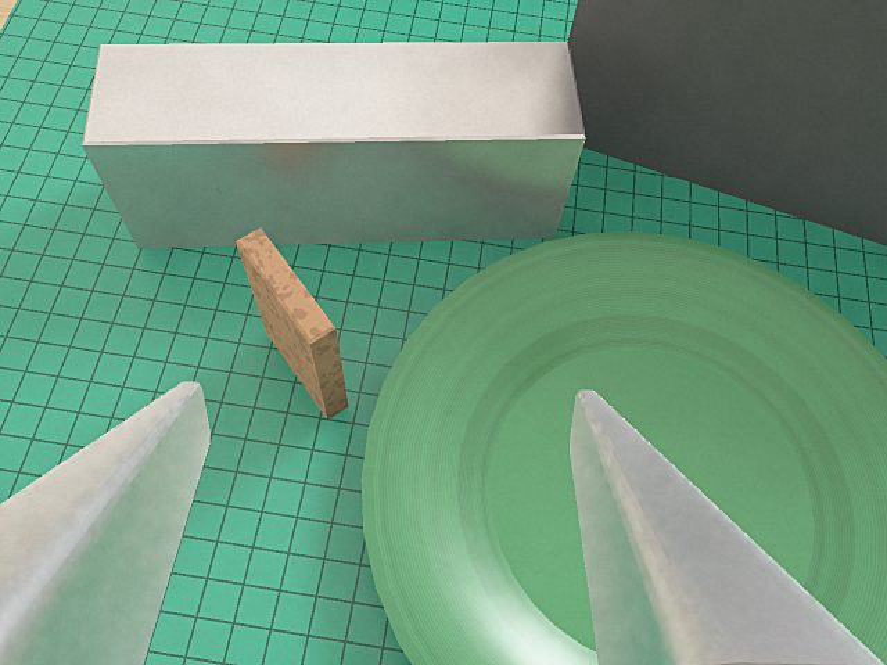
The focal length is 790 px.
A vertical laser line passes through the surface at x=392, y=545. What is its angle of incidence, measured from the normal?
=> 17 deg
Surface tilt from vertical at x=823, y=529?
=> 65 deg
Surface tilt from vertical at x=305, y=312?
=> 90 deg
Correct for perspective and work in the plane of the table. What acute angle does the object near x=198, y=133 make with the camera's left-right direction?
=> 3 deg
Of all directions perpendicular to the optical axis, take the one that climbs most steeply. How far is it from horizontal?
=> 27 deg
